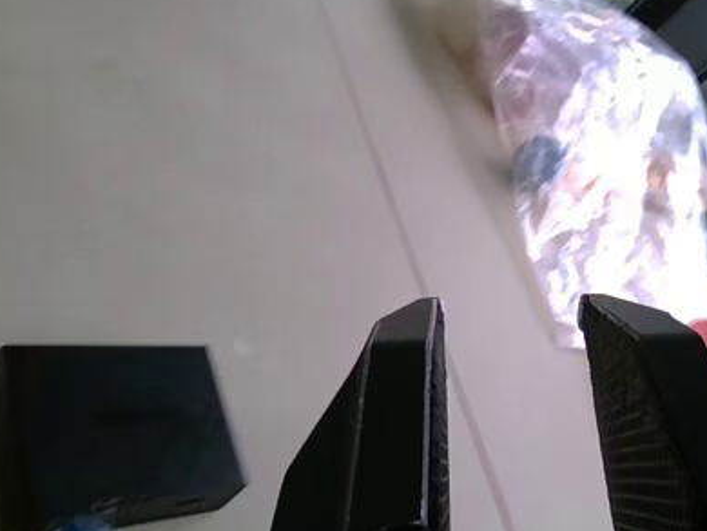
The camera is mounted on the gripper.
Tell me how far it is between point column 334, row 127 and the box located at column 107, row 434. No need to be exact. 9in.
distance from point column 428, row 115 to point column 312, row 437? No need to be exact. 15in.
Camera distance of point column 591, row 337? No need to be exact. 4in.
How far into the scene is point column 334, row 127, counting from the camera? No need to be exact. 15in.
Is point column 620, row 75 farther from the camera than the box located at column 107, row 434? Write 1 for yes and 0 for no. 1
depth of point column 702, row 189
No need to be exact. 20in.
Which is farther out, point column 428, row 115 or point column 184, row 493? Point column 428, row 115.
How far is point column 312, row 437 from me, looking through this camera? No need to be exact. 3in.
